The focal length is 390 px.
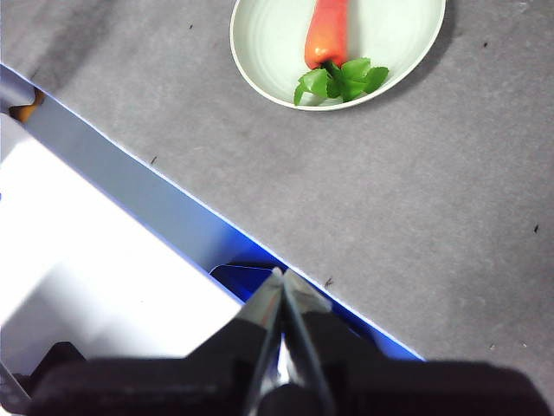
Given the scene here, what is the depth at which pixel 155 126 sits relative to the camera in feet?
1.35

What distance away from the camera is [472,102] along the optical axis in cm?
33.2

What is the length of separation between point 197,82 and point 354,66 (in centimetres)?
17.4

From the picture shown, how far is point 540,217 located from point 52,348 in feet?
1.47

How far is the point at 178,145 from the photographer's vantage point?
39.9cm

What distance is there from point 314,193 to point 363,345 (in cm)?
26.7

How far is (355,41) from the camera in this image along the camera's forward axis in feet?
1.23

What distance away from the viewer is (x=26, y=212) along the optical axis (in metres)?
0.43

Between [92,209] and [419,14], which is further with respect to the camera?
[92,209]

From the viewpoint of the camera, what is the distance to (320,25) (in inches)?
13.62

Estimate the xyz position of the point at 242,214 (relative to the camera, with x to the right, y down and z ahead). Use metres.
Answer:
(-0.038, 0.007, 0.362)

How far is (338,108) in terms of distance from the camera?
33.5cm

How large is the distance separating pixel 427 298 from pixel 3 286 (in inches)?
16.81

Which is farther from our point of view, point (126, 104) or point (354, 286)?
point (126, 104)

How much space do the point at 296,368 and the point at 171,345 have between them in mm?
285

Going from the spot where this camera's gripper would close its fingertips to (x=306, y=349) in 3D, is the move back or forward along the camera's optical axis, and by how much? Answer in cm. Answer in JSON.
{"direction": "back", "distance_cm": 4.6}

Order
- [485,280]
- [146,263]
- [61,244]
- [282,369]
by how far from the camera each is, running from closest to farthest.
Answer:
1. [282,369]
2. [485,280]
3. [146,263]
4. [61,244]

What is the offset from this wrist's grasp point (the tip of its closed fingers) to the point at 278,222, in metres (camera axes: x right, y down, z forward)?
(-0.005, -0.012, 0.218)

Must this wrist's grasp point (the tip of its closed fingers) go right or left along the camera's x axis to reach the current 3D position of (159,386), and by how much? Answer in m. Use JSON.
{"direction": "left", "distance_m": 0.017}

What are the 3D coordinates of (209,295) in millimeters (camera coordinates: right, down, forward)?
(-67, 80, 348)

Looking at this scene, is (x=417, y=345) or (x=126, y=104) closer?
(x=417, y=345)

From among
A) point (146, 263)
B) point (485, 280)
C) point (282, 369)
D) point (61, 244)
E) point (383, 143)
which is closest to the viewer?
point (282, 369)

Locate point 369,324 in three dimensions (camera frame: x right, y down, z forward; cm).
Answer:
(6.9, 9.5, 31.6)

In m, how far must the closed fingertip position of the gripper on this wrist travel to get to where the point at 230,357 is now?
0.06

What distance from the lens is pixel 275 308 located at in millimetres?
106

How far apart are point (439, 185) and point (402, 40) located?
0.464ft

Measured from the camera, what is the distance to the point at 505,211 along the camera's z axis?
0.30 meters
